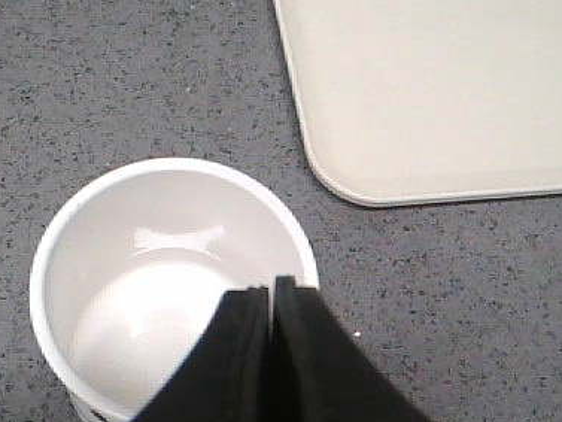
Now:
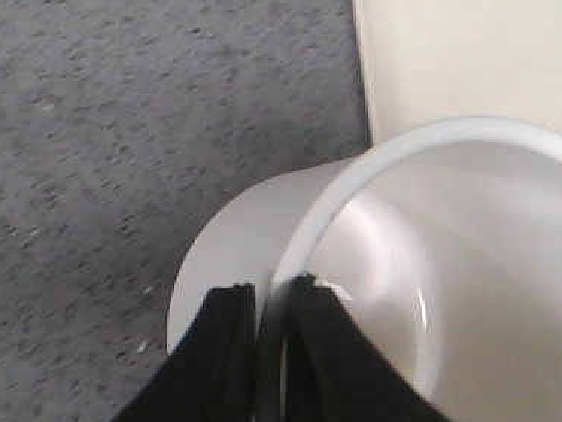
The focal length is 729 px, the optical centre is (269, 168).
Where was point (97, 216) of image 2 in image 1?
[61, 115]
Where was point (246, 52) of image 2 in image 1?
[185, 14]
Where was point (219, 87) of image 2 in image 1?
[164, 35]
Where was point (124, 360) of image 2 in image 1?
hidden
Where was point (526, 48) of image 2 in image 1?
[399, 22]
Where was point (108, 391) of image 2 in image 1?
hidden
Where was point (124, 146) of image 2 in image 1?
[85, 69]
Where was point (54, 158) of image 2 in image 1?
[27, 74]
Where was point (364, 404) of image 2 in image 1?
on the gripper
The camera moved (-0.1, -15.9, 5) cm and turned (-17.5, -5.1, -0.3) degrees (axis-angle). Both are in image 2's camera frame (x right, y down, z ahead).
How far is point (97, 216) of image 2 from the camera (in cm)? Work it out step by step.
In image 1: (61, 115)
Lens distortion: small
Corrected for the turn = (61, 115) rotated by (17.5, 5.1, 0.3) degrees = (119, -119)
Shift in y = -119 - 216 = -335 px
Pixels from centre = -119 - 168 = -287 px
Depth = (focal length * move down - pixels from centre * move ahead) / shift = (729 * (-15.9) - (-287) * 5) / (-335) = (-11591.1 - (-1435)) / (-335) = -10156.1 / (-335) = 30.3 cm
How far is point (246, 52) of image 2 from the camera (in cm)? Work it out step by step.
In image 1: (185, 14)
Lens distortion: small
Corrected for the turn = (185, 14) rotated by (17.5, 5.1, 0.3) degrees = (246, -242)
Shift in y = -242 - 52 = -294 px
Pixels from centre = -242 - 168 = -410 px
Depth = (focal length * move down - pixels from centre * move ahead) / shift = (729 * (-15.9) - (-410) * 5) / (-294) = (-11591.1 - (-2050)) / (-294) = -9541.1 / (-294) = 32.5 cm
